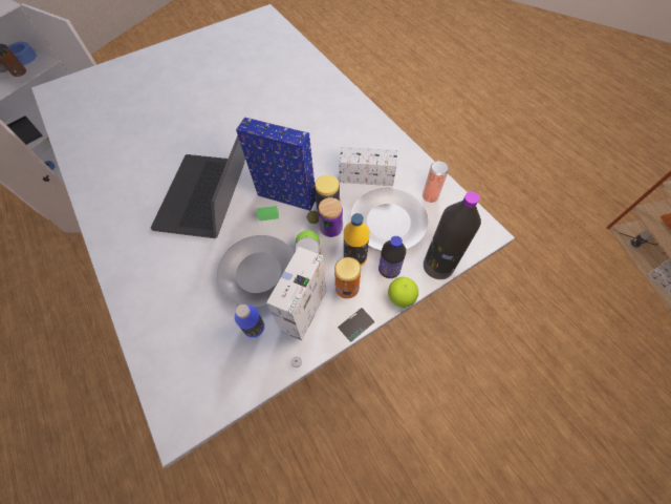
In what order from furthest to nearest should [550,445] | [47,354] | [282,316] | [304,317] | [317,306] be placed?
[47,354] > [550,445] > [317,306] > [304,317] > [282,316]

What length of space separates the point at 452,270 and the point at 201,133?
3.221 ft

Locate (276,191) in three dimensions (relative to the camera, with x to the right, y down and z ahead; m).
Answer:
(-0.180, -0.183, 1.110)

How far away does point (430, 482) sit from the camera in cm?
153.2

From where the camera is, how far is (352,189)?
117.4 cm

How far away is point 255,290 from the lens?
100.4 centimetres

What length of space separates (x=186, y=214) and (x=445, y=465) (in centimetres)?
144.9

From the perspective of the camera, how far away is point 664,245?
5.999 feet

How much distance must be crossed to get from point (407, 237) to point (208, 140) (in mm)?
784

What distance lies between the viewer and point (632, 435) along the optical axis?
160.2cm

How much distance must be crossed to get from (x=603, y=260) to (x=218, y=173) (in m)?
2.06

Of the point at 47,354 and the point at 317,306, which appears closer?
the point at 317,306

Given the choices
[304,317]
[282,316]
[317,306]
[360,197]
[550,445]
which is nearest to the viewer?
[282,316]

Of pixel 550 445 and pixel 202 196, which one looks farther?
pixel 550 445

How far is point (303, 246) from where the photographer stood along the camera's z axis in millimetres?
933

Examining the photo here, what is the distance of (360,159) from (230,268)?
1.648 ft

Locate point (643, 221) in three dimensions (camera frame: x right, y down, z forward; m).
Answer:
(1.600, -0.161, 1.901)

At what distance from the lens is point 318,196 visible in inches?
41.74

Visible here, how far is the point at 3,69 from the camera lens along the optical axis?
5.601 feet

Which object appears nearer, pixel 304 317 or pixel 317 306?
pixel 304 317

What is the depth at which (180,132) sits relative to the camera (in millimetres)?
1317

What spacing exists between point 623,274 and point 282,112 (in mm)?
1966

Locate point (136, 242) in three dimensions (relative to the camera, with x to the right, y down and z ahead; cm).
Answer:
(-59.4, -3.0, 109.4)
